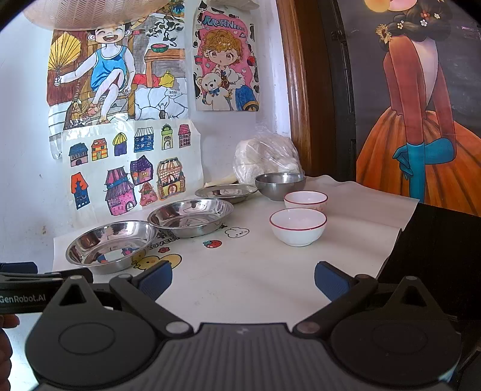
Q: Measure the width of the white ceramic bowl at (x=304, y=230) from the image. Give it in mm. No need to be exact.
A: 77
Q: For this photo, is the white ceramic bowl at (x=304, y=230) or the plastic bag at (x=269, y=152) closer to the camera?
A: white ceramic bowl
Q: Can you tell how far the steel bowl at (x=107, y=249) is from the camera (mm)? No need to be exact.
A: 322
